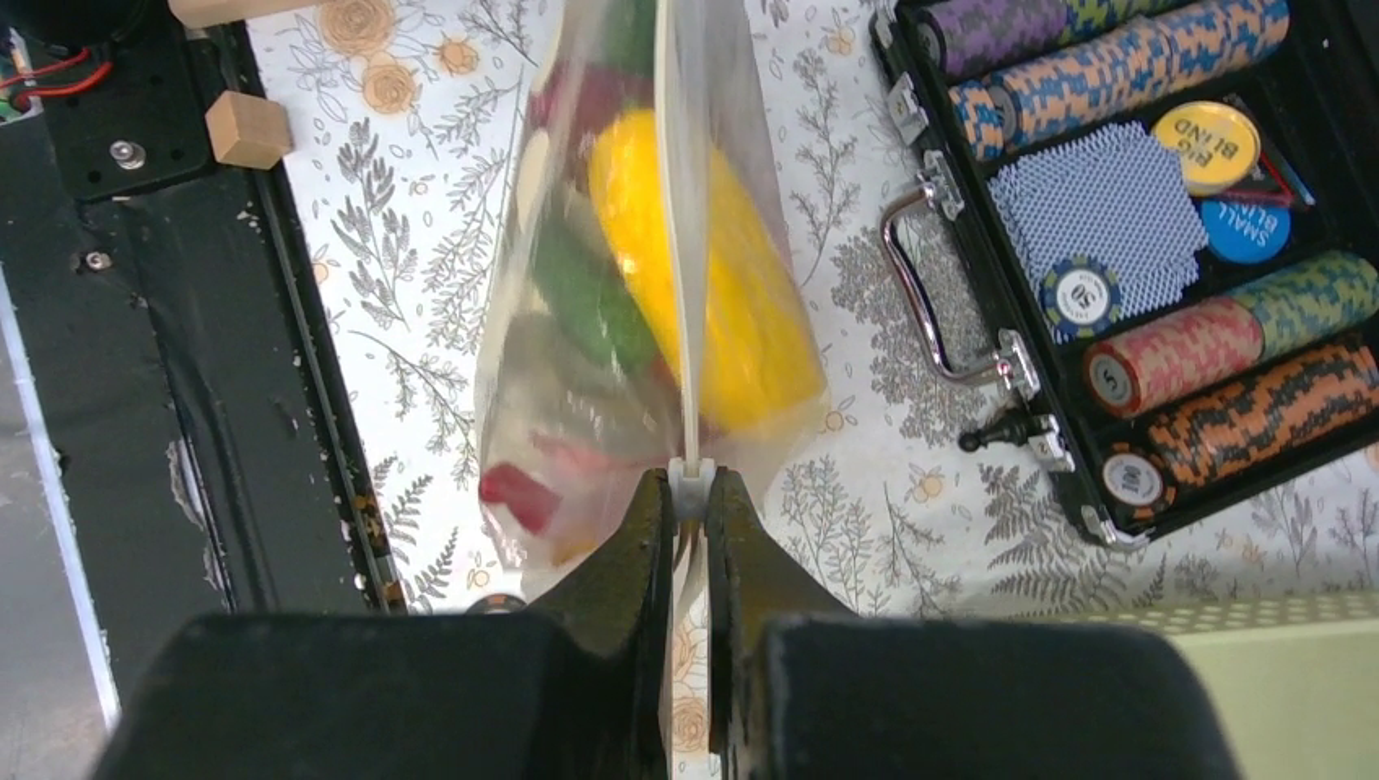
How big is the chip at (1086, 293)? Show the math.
Real size ≈ 4.2 cm
Opposite edges: (1045, 314), (1118, 278)
Apparent size = sqrt((1118 - 1045)^2 + (314 - 278)^2) = 81 px
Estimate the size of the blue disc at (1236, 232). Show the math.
Real size ≈ 4.4 cm
Opposite edges: (1207, 229), (1287, 238)
Apparent size = sqrt((1287 - 1207)^2 + (238 - 229)^2) = 81 px
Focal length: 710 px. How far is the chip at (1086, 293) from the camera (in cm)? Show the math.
Distance from the camera = focal length * real size / apparent size = 710 * 4.2 / 81 = 36.8 cm
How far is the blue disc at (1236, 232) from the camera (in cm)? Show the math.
Distance from the camera = focal length * real size / apparent size = 710 * 4.4 / 81 = 38.6 cm
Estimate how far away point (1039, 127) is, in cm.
34.3
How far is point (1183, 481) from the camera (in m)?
0.330
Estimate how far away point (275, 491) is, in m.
0.342
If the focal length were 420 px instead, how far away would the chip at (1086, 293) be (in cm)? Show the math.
Distance from the camera = focal length * real size / apparent size = 420 * 4.2 / 81 = 21.8 cm
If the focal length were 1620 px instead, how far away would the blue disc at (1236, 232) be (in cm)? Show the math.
Distance from the camera = focal length * real size / apparent size = 1620 * 4.4 / 81 = 88.0 cm
